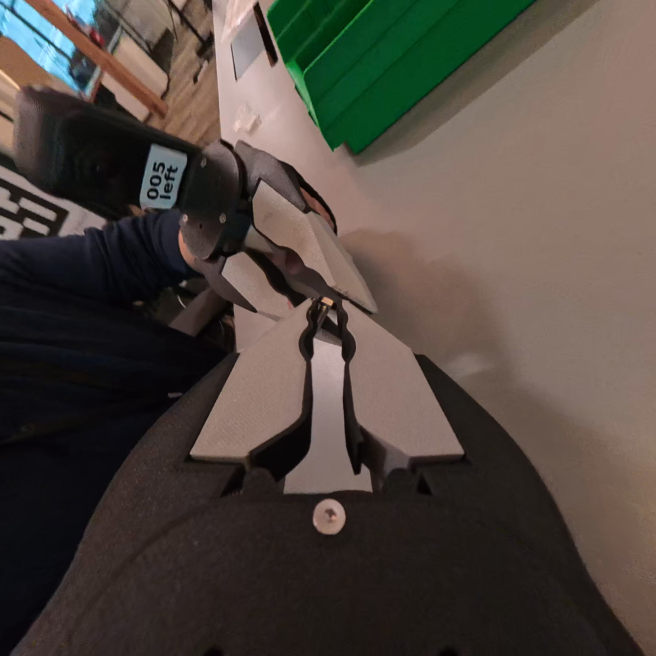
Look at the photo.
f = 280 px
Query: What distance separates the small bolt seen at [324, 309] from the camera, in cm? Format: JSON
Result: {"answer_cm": 13.9}
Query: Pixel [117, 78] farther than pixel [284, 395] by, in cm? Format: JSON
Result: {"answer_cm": 337.2}
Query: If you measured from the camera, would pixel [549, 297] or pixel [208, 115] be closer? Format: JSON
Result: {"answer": "pixel [549, 297]"}
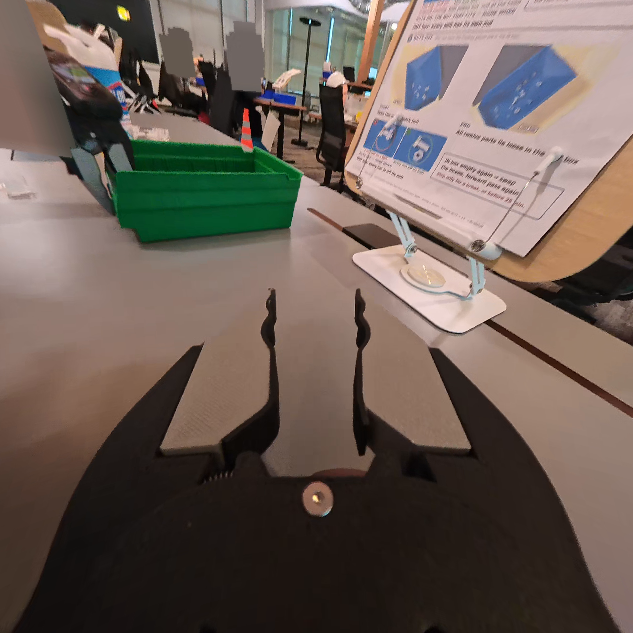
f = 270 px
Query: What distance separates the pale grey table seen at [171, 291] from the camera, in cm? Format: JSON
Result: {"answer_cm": 33.5}
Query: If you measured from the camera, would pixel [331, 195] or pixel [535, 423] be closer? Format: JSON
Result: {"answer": "pixel [535, 423]"}
